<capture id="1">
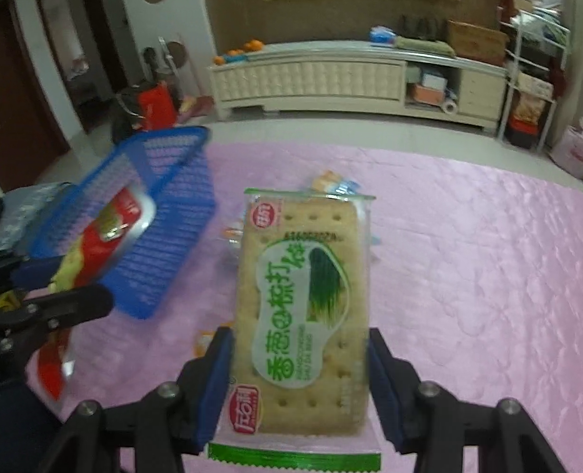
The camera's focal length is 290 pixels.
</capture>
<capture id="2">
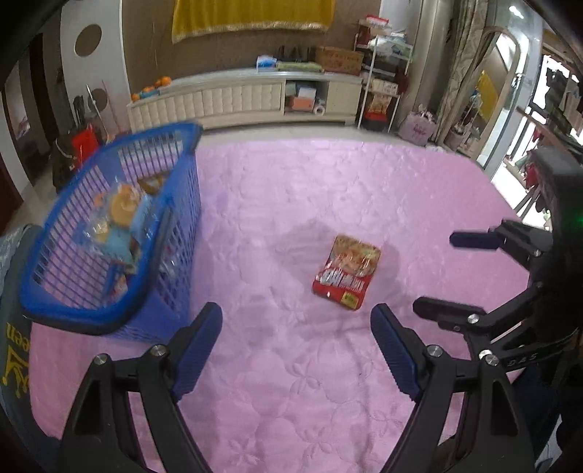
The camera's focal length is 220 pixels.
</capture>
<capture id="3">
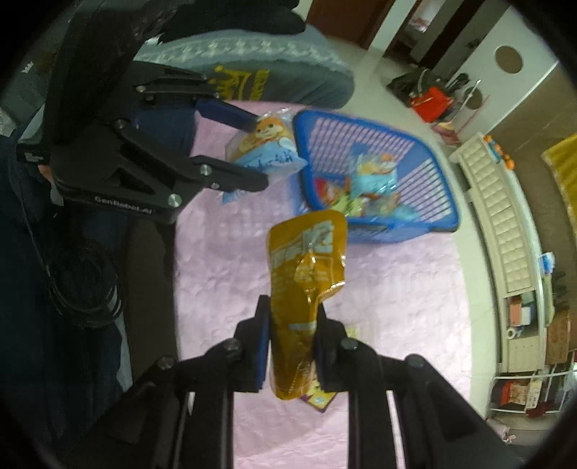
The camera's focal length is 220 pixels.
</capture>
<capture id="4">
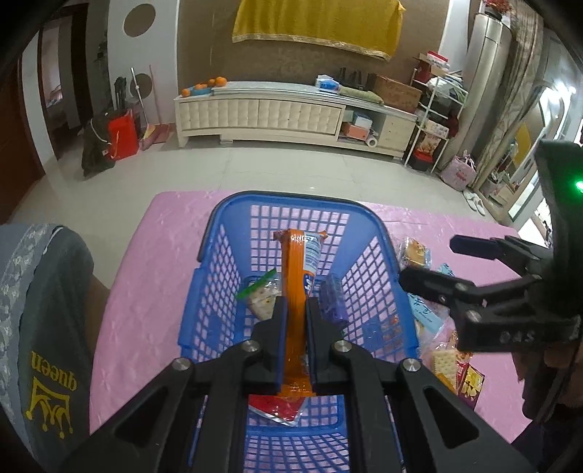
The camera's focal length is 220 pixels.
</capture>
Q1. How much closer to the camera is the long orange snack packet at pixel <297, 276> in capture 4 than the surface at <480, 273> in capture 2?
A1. 14.5 centimeters

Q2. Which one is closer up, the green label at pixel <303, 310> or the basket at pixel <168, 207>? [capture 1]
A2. the green label

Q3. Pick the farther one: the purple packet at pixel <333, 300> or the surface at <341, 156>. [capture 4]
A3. the surface at <341, 156>

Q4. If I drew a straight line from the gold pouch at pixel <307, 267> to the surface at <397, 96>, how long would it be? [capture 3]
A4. 207.0 centimeters

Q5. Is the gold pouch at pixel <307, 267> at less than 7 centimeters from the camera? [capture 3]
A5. no

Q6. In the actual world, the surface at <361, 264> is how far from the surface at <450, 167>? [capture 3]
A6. 160.3 centimeters

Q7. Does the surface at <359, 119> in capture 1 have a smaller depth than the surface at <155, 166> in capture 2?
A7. no

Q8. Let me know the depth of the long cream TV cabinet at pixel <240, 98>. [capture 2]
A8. 124.8 centimeters

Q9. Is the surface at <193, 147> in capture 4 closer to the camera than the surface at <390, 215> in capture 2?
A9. no

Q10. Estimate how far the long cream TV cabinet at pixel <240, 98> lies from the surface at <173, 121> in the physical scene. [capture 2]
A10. 50.2 centimeters

